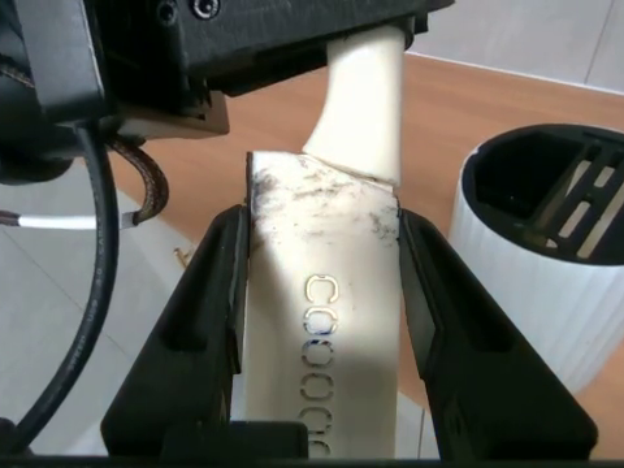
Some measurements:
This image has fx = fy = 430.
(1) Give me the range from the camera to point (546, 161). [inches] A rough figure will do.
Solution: 13 inches
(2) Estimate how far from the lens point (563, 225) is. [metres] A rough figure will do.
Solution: 0.30 metres
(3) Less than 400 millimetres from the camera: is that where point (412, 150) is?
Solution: No
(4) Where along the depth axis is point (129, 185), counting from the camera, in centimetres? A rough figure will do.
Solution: 79 centimetres
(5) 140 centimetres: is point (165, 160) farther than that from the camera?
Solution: No
